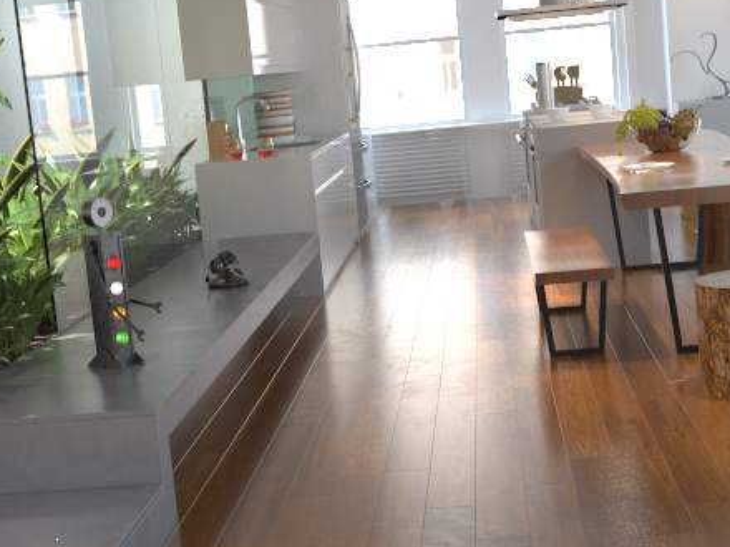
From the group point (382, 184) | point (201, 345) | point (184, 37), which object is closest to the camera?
point (201, 345)

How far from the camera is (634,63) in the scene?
42.8 ft

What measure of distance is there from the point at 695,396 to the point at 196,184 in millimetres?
3958

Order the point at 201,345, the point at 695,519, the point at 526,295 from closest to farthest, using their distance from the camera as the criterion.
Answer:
the point at 695,519 < the point at 201,345 < the point at 526,295

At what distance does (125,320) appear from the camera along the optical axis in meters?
4.69

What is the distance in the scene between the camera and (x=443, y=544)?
3886 mm

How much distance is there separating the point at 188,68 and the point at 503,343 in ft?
9.31

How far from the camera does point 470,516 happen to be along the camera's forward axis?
4106 mm

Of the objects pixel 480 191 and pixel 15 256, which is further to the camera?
pixel 480 191

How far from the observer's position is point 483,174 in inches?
527

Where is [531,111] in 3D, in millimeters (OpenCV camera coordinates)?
(1222, -1186, 10828)

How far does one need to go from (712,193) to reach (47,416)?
2697 mm

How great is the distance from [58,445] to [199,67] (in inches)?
176

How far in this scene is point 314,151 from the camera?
8.57 meters

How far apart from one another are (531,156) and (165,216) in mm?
3162

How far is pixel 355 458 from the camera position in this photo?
15.8 feet

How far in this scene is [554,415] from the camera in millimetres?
5161

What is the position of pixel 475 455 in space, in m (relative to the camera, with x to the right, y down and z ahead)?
(0.36, 0.59, 4.74)

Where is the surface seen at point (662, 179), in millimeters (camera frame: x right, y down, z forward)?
(1203, -379, 5970)

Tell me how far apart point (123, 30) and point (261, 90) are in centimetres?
382

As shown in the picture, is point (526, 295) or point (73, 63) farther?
point (526, 295)

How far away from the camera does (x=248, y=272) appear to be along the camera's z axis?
6876 mm

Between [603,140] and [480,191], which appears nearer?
[603,140]
